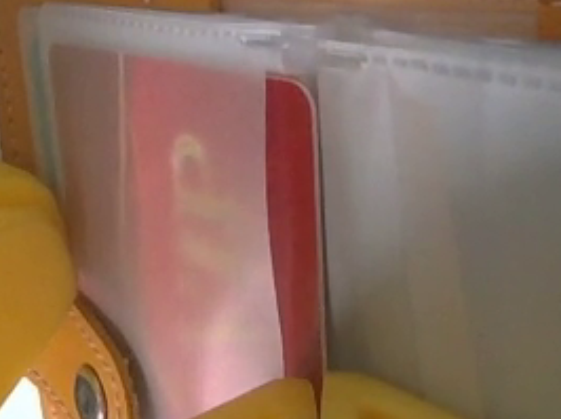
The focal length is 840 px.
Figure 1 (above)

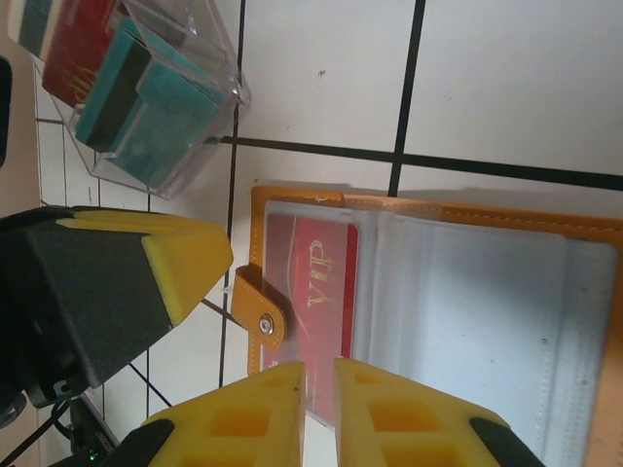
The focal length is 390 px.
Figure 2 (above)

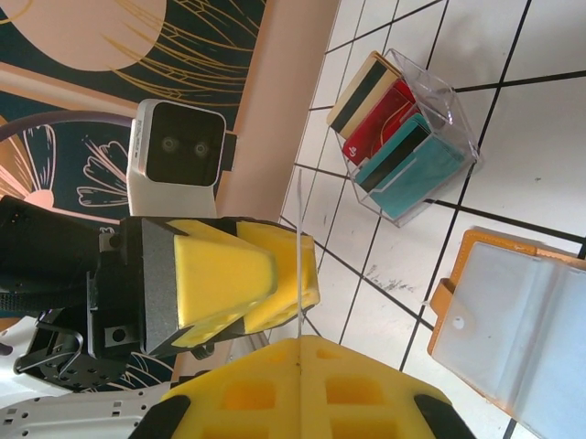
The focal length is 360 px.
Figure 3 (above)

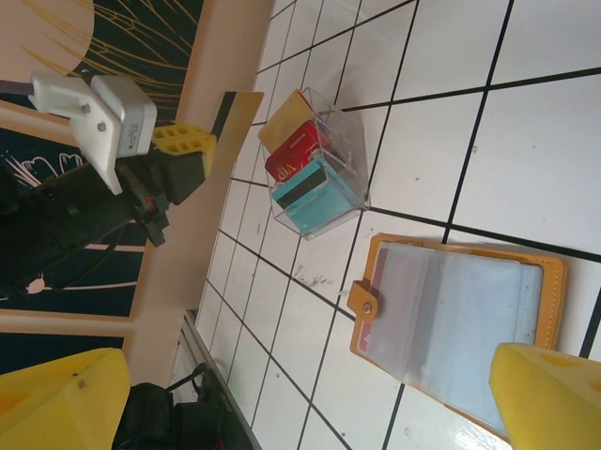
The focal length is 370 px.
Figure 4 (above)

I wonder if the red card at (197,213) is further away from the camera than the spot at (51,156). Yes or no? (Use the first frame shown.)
No.
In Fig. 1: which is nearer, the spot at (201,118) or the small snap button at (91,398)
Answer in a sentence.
Of the spot at (201,118) and the small snap button at (91,398), the lower depth value goes to the spot at (201,118).
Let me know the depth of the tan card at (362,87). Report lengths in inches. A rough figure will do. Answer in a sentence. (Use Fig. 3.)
From where the picture was taken, the tan card at (362,87) is about 13in away.
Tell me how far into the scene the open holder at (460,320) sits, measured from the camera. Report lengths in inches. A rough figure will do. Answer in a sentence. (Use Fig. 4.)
Judging by eye, the open holder at (460,320) is 9in from the camera.
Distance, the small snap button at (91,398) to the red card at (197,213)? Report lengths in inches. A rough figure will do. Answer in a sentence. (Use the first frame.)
The Euclidean distance from the small snap button at (91,398) to the red card at (197,213) measures 2in.
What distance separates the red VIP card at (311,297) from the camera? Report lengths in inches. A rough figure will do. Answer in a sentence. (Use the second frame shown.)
The picture puts the red VIP card at (311,297) at a depth of 6in.
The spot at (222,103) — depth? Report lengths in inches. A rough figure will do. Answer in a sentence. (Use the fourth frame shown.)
The spot at (222,103) lies at roughly 13in from the camera.
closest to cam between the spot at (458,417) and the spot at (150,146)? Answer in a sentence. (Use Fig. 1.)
The spot at (458,417) and the spot at (150,146) differ in depth, and the closer of them is the spot at (458,417).
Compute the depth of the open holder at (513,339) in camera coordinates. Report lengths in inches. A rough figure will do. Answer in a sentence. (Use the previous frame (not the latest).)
The depth at the open holder at (513,339) is 9in.
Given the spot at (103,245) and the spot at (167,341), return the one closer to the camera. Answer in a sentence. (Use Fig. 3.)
Between the spot at (103,245) and the spot at (167,341), the one that comes first in depth is the spot at (167,341).
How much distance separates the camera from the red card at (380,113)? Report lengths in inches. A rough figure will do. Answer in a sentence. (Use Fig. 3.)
Looking through the camera, the red card at (380,113) is about 13in away.
